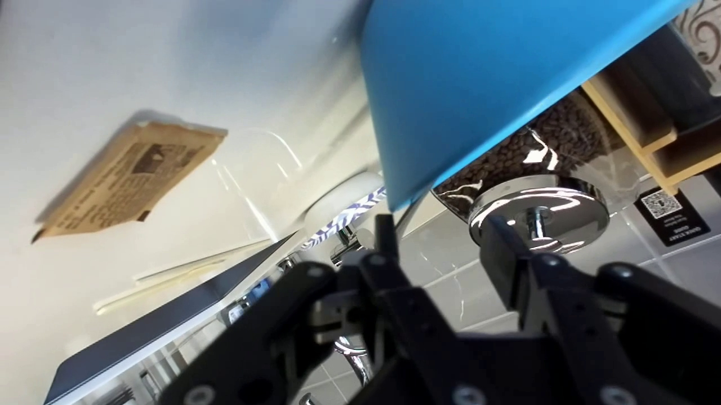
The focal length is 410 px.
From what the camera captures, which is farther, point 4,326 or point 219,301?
point 219,301

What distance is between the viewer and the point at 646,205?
52.7 centimetres

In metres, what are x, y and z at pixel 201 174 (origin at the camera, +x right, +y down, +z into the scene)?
(-0.074, -0.014, 0.189)

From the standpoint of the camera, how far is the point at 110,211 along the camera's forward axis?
0.157m

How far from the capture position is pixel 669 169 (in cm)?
39.1

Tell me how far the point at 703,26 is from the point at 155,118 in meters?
0.252

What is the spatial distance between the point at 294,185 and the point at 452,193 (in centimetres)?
17.4

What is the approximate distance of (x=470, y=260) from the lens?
2.324ft

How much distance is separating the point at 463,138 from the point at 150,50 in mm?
80

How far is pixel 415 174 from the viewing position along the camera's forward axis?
12.6cm

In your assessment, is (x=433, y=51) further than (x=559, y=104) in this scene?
No

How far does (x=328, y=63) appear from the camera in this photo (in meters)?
0.168

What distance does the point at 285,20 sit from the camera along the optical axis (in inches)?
4.87

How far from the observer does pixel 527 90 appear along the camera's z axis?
0.306ft

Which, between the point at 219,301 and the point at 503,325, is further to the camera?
the point at 219,301

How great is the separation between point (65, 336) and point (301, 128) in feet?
0.820

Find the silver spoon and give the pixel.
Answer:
[405, 218]

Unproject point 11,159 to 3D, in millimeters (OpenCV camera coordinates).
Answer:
(-87, -11, 103)
